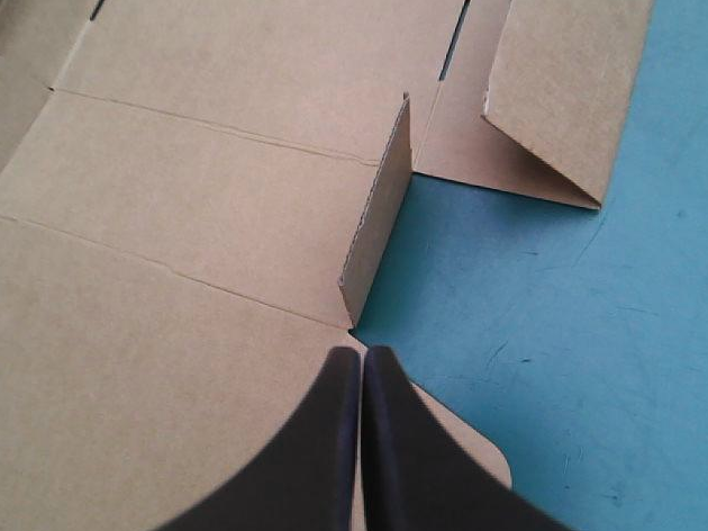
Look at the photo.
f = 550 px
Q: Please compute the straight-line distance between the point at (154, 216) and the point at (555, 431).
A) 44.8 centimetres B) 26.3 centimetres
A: B
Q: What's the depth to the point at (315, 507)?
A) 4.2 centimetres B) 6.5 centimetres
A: B
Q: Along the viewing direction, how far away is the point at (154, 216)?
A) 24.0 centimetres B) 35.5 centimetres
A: B
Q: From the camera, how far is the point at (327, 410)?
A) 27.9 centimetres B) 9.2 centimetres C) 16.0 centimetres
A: B
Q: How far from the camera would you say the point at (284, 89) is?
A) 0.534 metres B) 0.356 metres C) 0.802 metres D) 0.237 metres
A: B
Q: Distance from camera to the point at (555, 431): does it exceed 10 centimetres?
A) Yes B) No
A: A
